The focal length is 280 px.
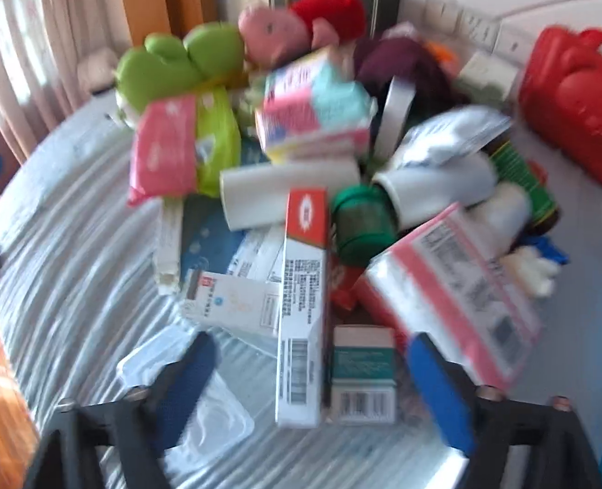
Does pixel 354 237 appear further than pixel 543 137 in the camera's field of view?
No

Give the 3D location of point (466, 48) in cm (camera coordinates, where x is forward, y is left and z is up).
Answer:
(43.0, -35.1, 43.5)

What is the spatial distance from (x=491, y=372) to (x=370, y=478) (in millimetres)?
100

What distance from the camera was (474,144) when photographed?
14.5 cm

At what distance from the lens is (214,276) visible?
15.8cm

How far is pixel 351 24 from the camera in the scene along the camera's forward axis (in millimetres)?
335

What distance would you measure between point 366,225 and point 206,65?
0.330 metres

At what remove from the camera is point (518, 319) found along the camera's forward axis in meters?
0.132

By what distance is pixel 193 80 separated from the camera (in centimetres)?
32.1

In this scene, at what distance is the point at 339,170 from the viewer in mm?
198

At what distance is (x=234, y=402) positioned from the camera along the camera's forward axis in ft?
0.528

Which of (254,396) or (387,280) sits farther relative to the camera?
(254,396)

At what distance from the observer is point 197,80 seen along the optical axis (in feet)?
1.072

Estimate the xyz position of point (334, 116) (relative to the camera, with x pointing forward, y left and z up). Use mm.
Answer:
(192, -23, 94)

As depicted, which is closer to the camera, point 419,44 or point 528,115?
point 419,44

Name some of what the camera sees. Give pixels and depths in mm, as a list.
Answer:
- long white carton [303,325]: 139 mm
- teal box [365,371]: 139 mm

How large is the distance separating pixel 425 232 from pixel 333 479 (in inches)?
6.42

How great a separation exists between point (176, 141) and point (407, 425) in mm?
309
